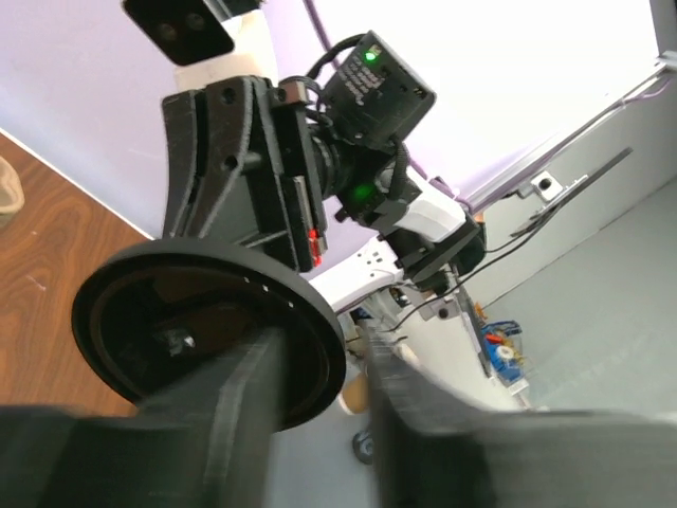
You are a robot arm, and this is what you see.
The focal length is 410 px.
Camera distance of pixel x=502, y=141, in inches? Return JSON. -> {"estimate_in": 31.5}
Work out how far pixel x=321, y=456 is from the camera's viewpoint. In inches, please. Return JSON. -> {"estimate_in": 29.2}
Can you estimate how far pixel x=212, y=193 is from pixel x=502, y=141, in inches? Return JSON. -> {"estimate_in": 29.3}
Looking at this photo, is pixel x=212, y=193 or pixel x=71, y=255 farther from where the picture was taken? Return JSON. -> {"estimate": "pixel x=71, y=255"}
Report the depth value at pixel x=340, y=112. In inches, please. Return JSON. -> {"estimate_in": 10.3}
